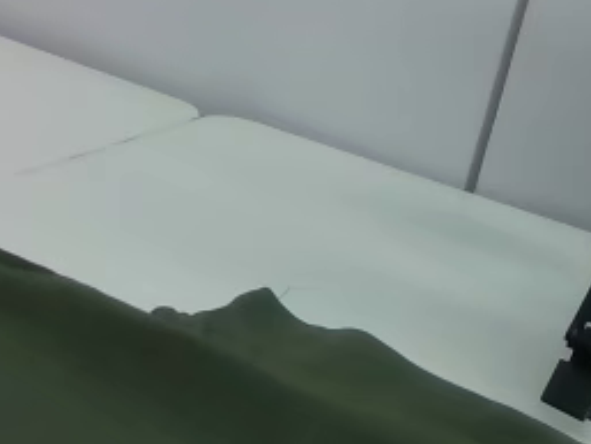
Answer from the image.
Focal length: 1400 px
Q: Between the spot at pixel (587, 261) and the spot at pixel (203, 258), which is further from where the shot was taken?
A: the spot at pixel (587, 261)
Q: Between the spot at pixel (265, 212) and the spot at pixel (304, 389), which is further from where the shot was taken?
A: the spot at pixel (265, 212)
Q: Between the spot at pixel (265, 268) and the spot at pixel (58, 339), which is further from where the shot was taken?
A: the spot at pixel (265, 268)
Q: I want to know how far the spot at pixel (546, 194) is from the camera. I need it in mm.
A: 853 mm
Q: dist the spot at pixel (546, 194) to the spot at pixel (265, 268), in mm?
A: 245 mm
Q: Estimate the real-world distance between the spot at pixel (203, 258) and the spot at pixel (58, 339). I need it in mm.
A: 140 mm
